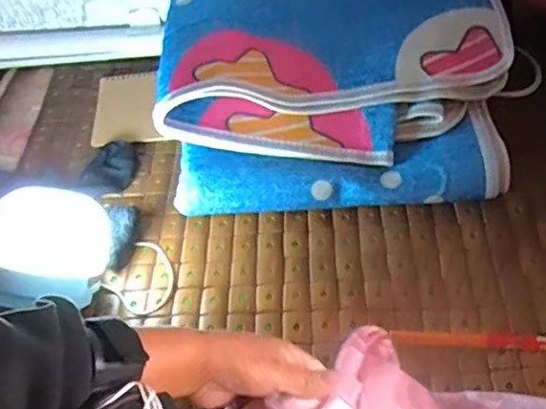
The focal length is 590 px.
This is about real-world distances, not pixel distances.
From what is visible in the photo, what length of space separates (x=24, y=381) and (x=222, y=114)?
48.1 cm

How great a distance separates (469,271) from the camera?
703 millimetres

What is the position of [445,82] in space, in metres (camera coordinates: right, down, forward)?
(0.223, -0.158, 0.750)

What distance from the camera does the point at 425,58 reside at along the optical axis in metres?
0.757

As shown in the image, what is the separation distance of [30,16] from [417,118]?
68.3 centimetres

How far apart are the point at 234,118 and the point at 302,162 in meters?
0.106

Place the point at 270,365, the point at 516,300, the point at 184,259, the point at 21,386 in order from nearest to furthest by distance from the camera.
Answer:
the point at 21,386, the point at 270,365, the point at 516,300, the point at 184,259

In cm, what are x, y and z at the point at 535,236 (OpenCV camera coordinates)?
(32.8, 4.0, 72.2)

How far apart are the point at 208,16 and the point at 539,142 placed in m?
0.514

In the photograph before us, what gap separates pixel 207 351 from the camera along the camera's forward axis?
42.3cm

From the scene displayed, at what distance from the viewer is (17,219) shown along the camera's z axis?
2.141 ft

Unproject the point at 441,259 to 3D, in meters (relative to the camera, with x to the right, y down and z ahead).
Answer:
(0.206, 0.067, 0.715)

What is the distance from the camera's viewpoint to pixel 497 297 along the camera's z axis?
67.7cm

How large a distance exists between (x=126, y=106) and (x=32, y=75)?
21.8 cm

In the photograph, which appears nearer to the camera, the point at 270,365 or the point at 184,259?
the point at 270,365

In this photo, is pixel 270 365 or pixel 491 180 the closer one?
pixel 270 365

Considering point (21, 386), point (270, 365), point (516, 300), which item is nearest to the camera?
point (21, 386)

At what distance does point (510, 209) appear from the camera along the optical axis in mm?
750

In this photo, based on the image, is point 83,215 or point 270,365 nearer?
point 270,365

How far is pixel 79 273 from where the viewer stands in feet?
2.196

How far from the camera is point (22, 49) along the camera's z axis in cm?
102.5

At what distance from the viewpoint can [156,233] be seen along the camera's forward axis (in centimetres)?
77.5

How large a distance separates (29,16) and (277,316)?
693 millimetres
